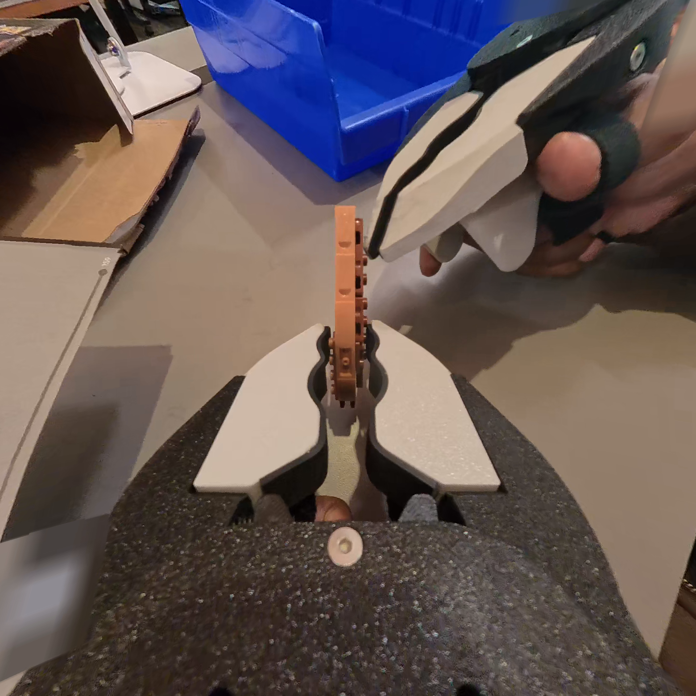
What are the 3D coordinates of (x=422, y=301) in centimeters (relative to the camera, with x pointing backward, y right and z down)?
(-20.1, 5.2, -3.2)

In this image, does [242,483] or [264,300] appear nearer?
[242,483]

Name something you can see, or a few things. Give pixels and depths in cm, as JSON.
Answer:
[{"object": "grey table", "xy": [244, 233], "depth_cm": 23.5}, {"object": "blue bin", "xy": [331, 94], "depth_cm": 19.4}, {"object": "grey tabletop", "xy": [233, 286], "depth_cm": 20.9}, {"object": "upright orange-and-brown brick assembly", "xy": [346, 271], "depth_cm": 11.4}, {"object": "opened cardboard box", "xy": [94, 177], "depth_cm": 26.6}, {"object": "orange-brown brick assembly", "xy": [346, 301], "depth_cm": 11.3}]

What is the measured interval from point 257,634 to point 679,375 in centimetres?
24.7

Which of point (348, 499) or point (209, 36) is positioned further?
point (209, 36)

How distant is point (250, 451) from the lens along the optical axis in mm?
70

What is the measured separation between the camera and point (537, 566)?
51 mm

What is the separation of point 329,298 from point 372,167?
157 millimetres

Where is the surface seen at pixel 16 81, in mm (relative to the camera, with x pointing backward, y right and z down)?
(-275, -313, -252)

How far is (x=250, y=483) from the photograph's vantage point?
6.3 centimetres

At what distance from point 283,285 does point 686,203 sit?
0.23 m

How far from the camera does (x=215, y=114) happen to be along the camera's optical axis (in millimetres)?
327

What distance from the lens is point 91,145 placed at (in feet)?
0.95

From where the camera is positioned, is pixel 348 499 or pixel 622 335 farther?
pixel 622 335

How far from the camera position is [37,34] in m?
0.23

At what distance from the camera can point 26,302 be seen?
0.385 ft

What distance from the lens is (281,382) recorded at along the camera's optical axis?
92 millimetres

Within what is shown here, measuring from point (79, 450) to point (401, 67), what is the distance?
48.7 centimetres
